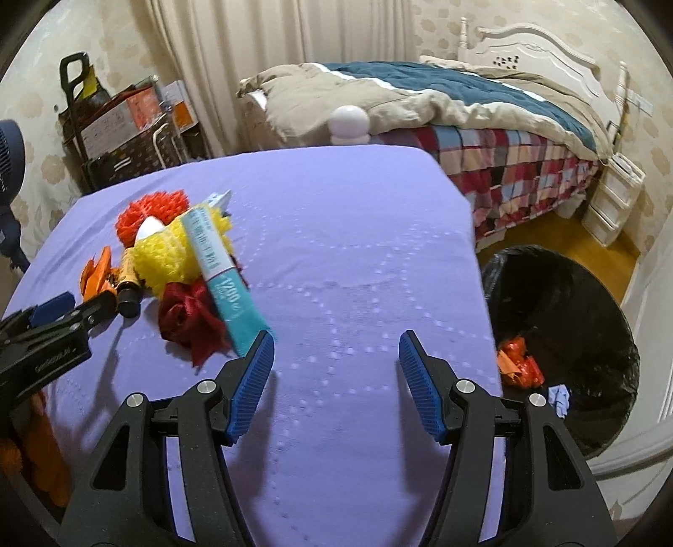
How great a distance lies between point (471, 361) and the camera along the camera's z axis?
0.120 meters

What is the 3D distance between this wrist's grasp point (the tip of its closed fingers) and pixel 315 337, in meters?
0.018

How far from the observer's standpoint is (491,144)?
48.8 cm

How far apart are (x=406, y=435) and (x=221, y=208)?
0.225 m

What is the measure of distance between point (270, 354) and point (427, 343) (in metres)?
0.081

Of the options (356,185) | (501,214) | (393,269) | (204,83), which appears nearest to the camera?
(393,269)

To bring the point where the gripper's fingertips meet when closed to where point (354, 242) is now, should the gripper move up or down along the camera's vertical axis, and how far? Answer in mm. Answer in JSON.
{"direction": "up", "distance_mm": 58}

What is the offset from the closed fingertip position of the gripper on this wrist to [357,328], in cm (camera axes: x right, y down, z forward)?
(1.0, -0.5, 1.3)

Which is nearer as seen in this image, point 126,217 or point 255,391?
point 255,391

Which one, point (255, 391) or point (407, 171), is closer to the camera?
point (255, 391)

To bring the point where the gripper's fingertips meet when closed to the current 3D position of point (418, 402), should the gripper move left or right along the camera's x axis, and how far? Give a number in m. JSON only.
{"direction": "right", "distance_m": 0.029}

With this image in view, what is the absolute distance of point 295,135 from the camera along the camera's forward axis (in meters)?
0.410

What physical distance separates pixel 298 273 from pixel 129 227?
173mm

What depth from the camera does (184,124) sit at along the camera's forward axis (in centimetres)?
127.2

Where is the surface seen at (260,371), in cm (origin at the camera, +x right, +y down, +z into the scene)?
(-3.1, 4.1, 9.6)

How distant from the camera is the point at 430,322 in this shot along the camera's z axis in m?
0.139

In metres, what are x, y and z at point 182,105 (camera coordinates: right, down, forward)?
(-0.980, -1.050, 1.176)

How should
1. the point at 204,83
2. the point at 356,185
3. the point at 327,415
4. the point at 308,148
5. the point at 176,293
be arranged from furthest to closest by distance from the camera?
the point at 204,83
the point at 308,148
the point at 356,185
the point at 176,293
the point at 327,415

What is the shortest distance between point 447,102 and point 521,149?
344 millimetres

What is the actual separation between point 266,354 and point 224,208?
17.2 centimetres

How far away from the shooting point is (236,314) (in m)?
0.136

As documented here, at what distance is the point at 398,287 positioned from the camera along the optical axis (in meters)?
0.158

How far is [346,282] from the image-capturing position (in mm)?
165

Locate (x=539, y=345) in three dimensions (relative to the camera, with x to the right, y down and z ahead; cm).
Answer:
(30.5, 11.1, 29.1)

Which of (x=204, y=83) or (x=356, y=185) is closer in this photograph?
(x=356, y=185)

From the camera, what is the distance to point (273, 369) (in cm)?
13.0

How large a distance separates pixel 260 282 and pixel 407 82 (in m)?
0.646
